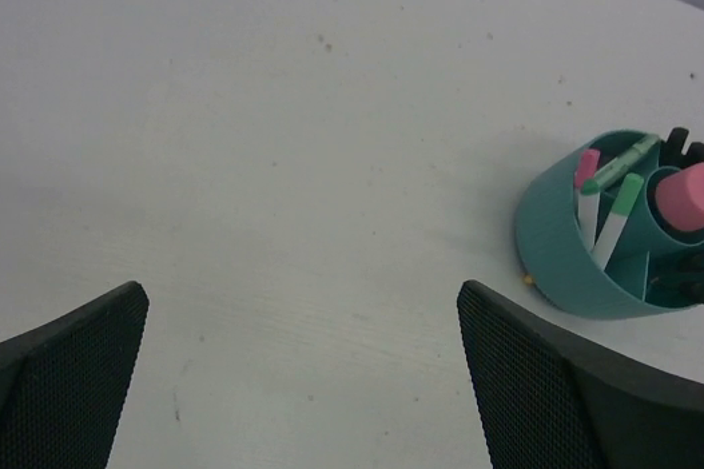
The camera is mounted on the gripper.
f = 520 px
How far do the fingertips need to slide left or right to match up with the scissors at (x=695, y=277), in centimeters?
Laterally, the scissors at (x=695, y=277) lies away from the gripper tips by 29.6 cm to the right.

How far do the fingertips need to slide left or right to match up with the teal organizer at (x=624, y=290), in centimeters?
Laterally, the teal organizer at (x=624, y=290) lies away from the gripper tips by 22.7 cm to the right.

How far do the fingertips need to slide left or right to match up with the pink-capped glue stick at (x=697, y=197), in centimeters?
Laterally, the pink-capped glue stick at (x=697, y=197) lies away from the gripper tips by 25.9 cm to the right.

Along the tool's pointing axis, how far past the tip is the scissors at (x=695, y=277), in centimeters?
The forward distance from the fingertips along the tool axis to the scissors at (x=695, y=277) is 15.8 cm.

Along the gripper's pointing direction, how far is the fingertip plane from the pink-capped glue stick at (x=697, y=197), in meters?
Depth-wise, along the approach, the pink-capped glue stick at (x=697, y=197) lies in front of the fingers by 0.166 m.

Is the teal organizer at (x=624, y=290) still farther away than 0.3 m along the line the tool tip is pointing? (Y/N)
N

